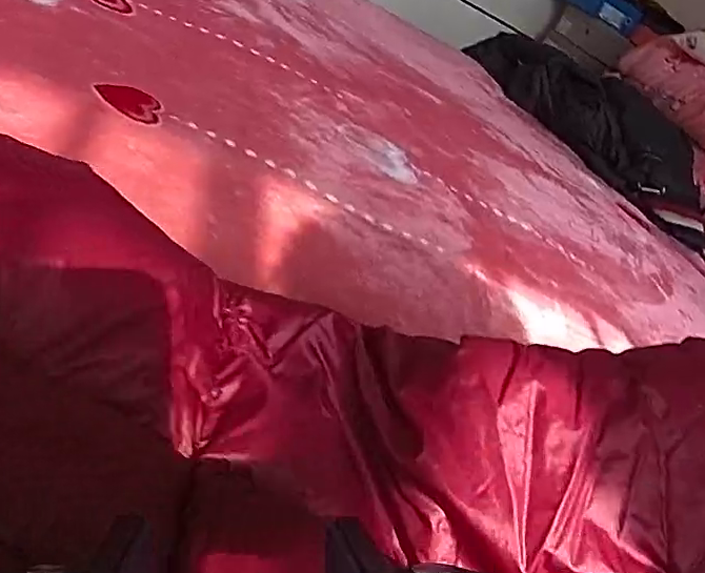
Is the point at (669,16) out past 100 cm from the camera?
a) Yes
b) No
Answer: a
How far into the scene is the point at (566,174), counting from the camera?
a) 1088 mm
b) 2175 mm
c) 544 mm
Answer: a
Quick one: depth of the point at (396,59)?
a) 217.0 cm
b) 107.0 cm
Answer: b
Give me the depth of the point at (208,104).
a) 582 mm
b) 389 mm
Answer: a
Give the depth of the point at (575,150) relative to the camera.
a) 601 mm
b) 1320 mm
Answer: b
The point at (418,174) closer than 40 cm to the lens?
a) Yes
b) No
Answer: b
